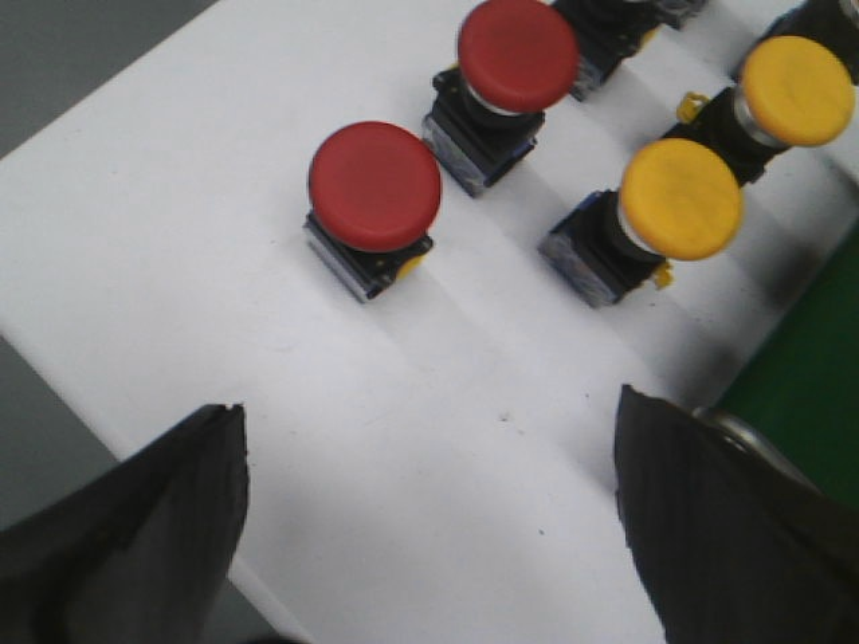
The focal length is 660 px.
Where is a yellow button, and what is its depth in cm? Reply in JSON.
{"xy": [681, 197], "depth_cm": 20.0}
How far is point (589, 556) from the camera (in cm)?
24.6
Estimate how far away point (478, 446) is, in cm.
24.9
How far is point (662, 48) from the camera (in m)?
0.300
